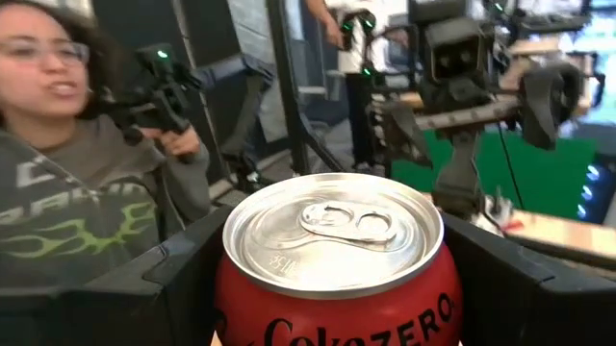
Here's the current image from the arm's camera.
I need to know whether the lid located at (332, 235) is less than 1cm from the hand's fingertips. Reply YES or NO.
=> NO
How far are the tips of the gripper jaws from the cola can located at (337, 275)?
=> I estimate 1.6in.
